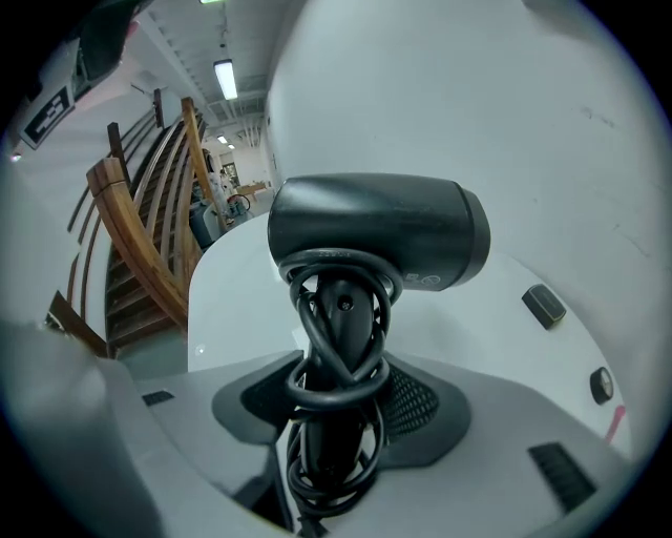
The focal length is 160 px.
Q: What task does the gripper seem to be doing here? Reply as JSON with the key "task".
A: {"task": "picking up or handling a hair dryer at a white table"}
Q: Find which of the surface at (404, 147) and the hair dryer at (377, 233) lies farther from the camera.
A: the surface at (404, 147)
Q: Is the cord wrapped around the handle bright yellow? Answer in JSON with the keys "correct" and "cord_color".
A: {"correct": false, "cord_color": "black"}
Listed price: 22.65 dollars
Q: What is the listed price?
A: 22.65 dollars
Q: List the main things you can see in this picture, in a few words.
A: Hair dryer with cord, white table, small dark objects, wooden staircase, ceiling lights
